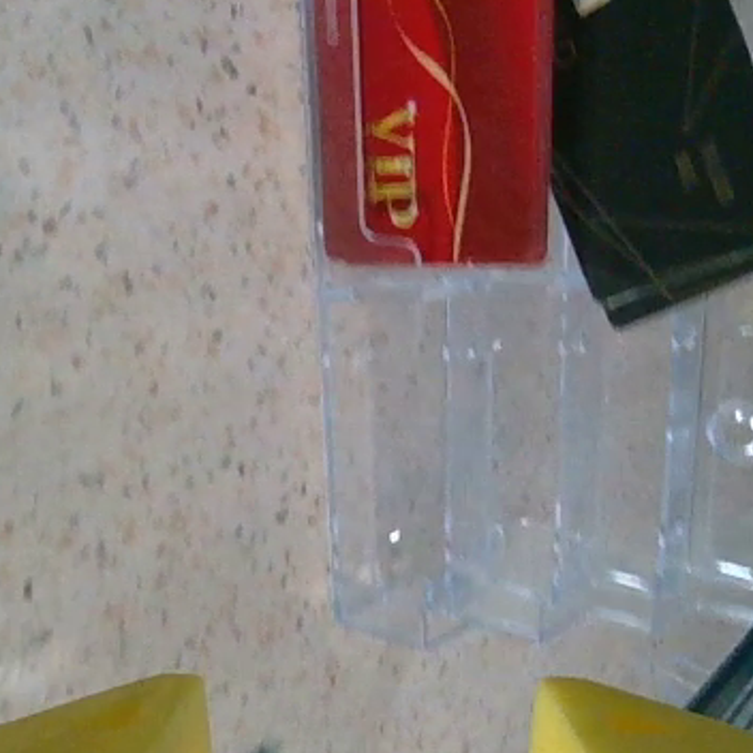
[request] From the camera's view, which of left or right makes the statement 'the red credit card at pixel <433, 82> lies to the ___ of the black credit card at pixel <681, 103>' true?
[reply] Left
[request] Drawing a vertical line through the red credit card at pixel <433, 82>, how many of the black credit card at pixel <681, 103> and the red credit card at pixel <433, 82> lie strictly to its right in the picture: one or none?
[reply] One
